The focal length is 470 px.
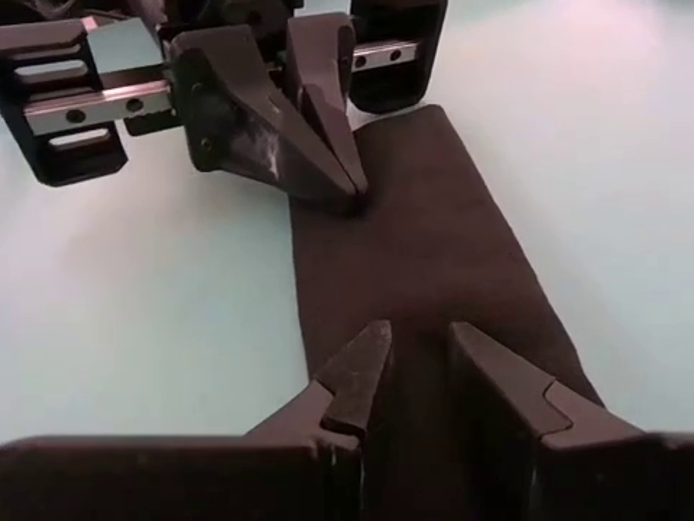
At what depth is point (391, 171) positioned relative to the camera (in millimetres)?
169

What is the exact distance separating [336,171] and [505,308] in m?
0.07

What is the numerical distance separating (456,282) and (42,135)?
136mm

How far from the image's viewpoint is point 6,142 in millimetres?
231

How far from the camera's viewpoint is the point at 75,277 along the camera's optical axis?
158mm

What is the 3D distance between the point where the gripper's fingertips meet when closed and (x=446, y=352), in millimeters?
11

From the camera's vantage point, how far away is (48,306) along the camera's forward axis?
0.15 meters

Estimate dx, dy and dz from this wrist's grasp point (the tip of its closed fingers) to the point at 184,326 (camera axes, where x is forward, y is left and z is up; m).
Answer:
(0.031, 0.063, 0.000)

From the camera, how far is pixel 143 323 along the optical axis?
14.1 centimetres

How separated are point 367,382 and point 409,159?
11.4 cm

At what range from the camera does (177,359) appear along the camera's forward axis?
131 millimetres

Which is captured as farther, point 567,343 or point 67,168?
point 67,168

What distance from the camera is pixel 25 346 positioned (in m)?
0.14

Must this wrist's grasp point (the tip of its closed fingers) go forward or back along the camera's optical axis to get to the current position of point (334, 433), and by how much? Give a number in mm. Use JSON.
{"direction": "back", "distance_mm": 49}

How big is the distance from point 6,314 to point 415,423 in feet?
0.43

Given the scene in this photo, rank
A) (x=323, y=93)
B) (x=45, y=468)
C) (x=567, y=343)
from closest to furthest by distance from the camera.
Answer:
(x=45, y=468) < (x=567, y=343) < (x=323, y=93)

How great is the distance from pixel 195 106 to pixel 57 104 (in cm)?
4.1

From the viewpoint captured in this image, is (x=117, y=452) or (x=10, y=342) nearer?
(x=117, y=452)

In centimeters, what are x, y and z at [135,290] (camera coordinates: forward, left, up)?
(15.1, 6.6, -0.9)

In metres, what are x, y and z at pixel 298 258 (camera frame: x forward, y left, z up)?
(0.146, 0.015, 0.001)

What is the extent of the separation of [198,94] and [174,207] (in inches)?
1.77

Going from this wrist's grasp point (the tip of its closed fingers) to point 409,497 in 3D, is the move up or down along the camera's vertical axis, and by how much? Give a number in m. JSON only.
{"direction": "down", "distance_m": 0.029}

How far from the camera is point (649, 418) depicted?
0.10 m

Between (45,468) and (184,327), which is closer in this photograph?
(45,468)

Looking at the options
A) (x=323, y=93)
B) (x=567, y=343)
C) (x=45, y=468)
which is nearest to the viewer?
(x=45, y=468)

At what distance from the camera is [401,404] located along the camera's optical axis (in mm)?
107

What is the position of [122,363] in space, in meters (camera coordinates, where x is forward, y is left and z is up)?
(0.132, 0.062, -0.028)
